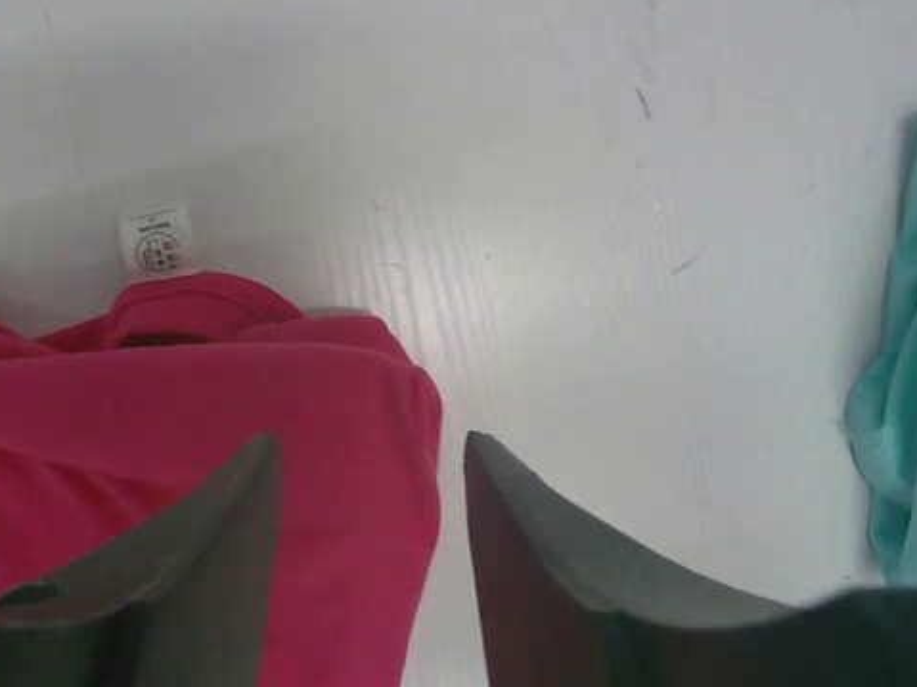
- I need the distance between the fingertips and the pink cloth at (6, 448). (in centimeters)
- Straight-line range from the fingertips to the pink cloth at (6, 448): 13.3 cm.
